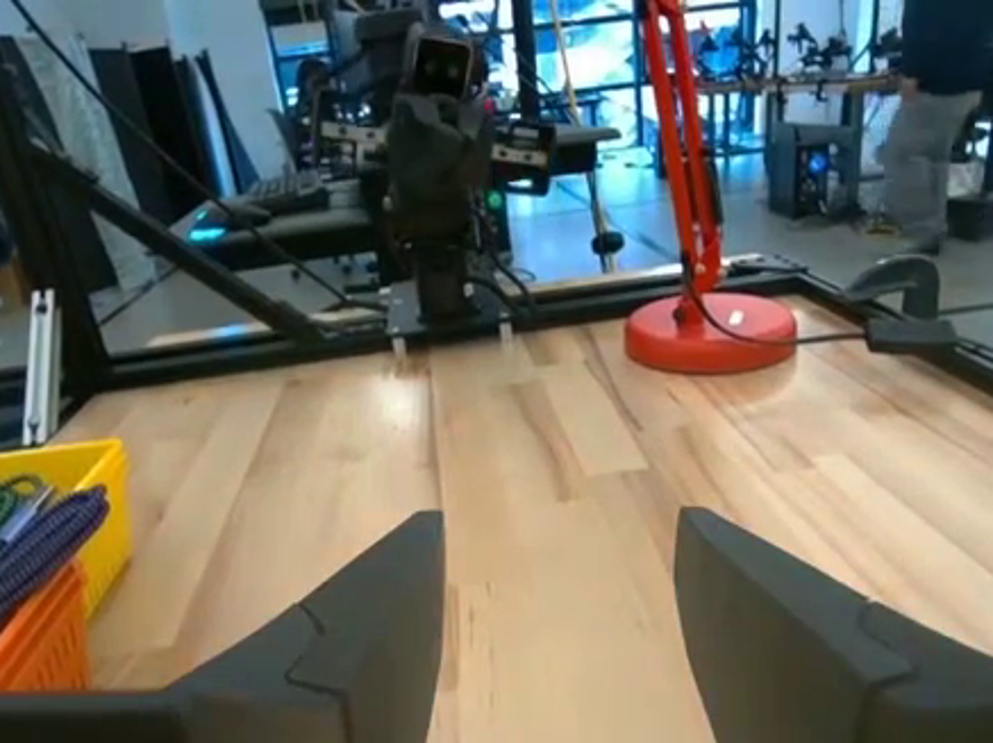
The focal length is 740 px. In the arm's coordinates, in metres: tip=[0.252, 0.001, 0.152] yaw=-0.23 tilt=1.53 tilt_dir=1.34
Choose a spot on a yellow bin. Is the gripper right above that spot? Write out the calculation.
Yellow bin: pixel (76, 466)
Going straight down, the gripper lands: below the image
Gap right in the image: about -0.264 m
Gap up in the image: about 0.284 m
Image right, in the arm's axes = (cos(yaw), sin(yaw)) = (cos(-0.23), sin(-0.23)) = (0.974, -0.228)
Image up, in the arm's axes = (-sin(yaw), cos(yaw)) = (0.228, 0.974)
Move = gap right * image right + gap up * image up = -0.264 * (0.974, -0.228) + 0.284 * (0.228, 0.974) = (-0.192, 0.337) m
New position = tip + move = (0.252, 0.001) + (-0.192, 0.337) = (0.060, 0.338) m
Length of the move = sqrt((-0.192)^2 + 0.337^2) = 0.388 m
Lined up (within 0.02 m)? 0.388 >= 0.02, so no
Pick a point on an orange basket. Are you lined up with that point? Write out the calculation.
Orange basket: pixel (35, 657)
Going straight down, the gripper lands: below the image
Gap right in the image: about -0.204 m
Gap up in the image: about 0.134 m
Image right, in the arm's axes = (cos(yaw), sin(yaw)) = (cos(-0.23), sin(-0.23)) = (0.974, -0.228)
Image up, in the arm's axes = (-sin(yaw), cos(yaw)) = (0.228, 0.974)
Move = gap right * image right + gap up * image up = -0.204 * (0.974, -0.228) + 0.134 * (0.228, 0.974) = (-0.168, 0.177) m
New position = tip + move = (0.252, 0.001) + (-0.168, 0.177) = (0.084, 0.178) m
Length of the move = sqrt((-0.168)^2 + 0.177^2) = 0.244 m
Lined up (within 0.02 m)? 0.244 >= 0.02, so no
